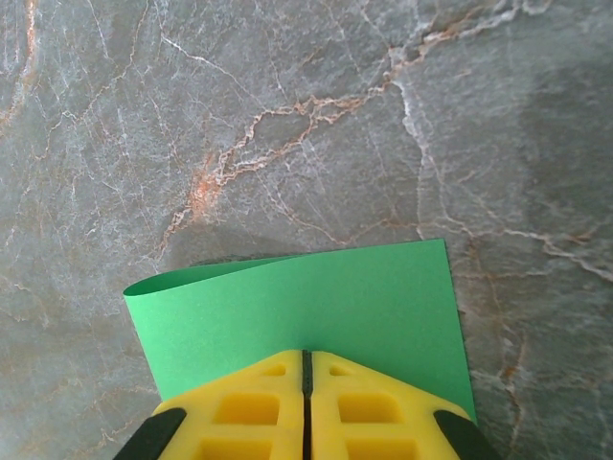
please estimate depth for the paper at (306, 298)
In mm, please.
Estimated at 86 mm.
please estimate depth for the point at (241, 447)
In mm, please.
Estimated at 56 mm.
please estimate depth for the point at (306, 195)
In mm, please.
Estimated at 85 mm.
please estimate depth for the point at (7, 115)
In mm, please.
Estimated at 176 mm.
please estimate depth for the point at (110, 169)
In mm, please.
Estimated at 132 mm.
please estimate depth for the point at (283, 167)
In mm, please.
Estimated at 88 mm.
